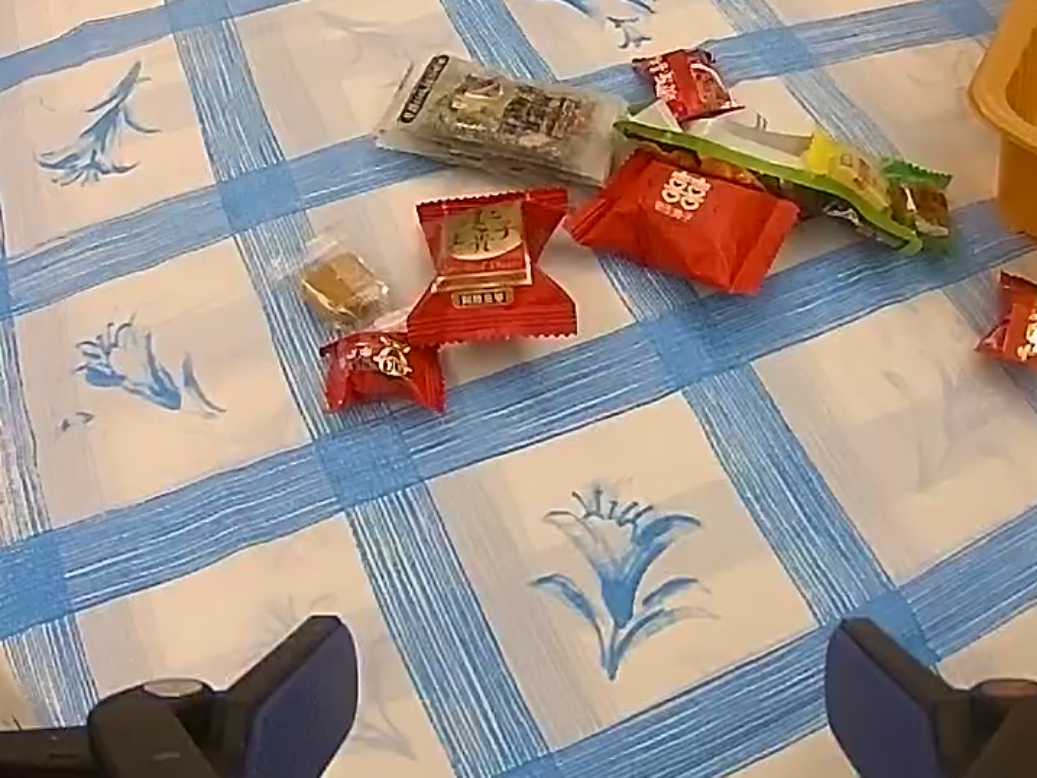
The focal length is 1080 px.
**Is the red snack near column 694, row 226 less than 3 inches wide?**
Yes

**With the gripper camera fixed, should the red snack be shifted right or left to centre it horizontally?**
Left

**Assuming the red snack stays put, should the small red candy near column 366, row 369 be carried down or up in the picture to reach it?**
Up

**Where is the red snack relative to the small red candy in the image, left or right?**
Right

